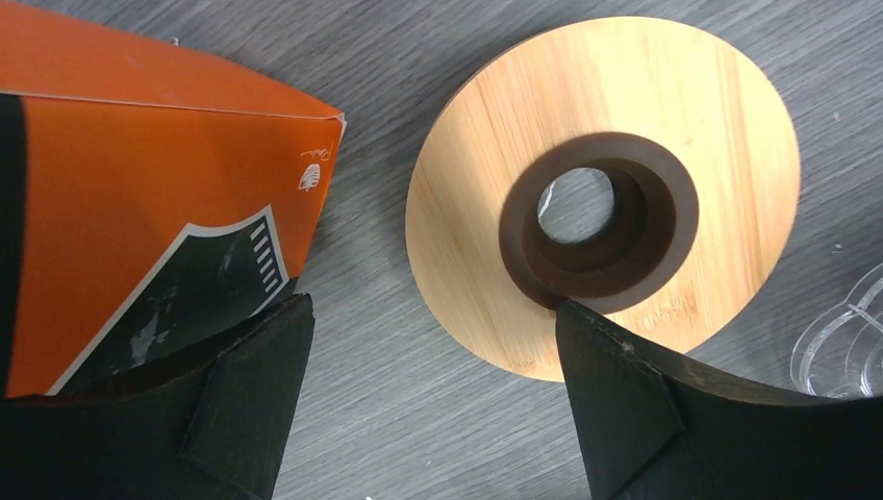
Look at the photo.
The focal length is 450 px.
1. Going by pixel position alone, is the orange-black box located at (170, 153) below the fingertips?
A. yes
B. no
B
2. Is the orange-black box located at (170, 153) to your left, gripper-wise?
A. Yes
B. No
A
